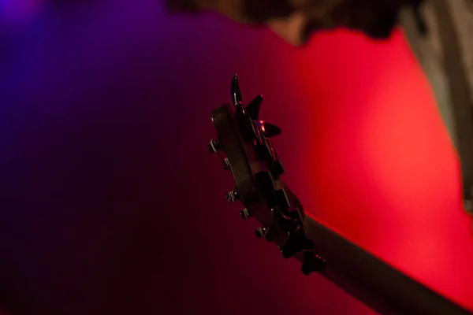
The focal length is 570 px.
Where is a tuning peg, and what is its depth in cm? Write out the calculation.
Pixel: (236, 90)
Edges: (234, 74), (236, 103)
Apparent span = sqrt((236 - 234)^2 + (103 - 74)^2) = 29 px
Real span ≈ 2.6 cm
Depth = focal length * real span / apparent span = 570 * 2.6 / 29 = 51.1 cm
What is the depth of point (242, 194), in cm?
46.9
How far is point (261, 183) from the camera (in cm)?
48.1
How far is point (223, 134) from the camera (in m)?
0.491
